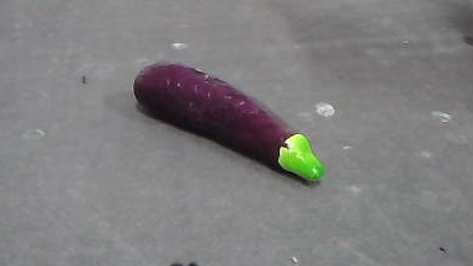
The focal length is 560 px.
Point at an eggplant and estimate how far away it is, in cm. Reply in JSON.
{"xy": [191, 100], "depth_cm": 41.0}
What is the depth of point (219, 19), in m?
0.651
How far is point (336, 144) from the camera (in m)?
0.415
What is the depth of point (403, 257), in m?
0.313
